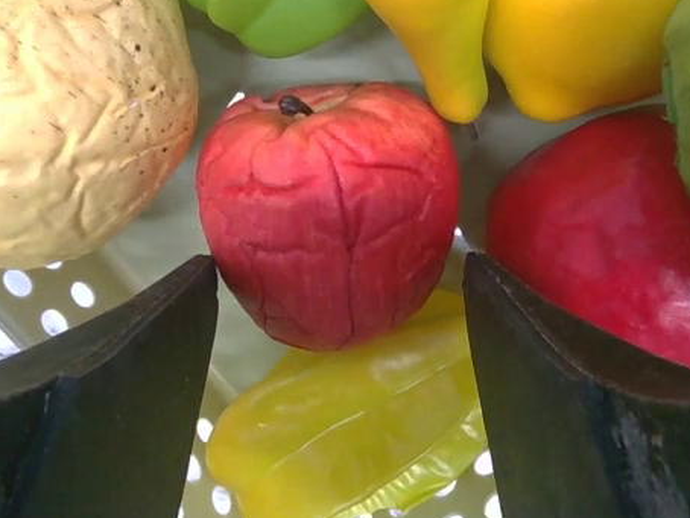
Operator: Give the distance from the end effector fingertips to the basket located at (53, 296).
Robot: around 3.2in
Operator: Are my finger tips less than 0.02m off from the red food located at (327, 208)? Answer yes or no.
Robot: no
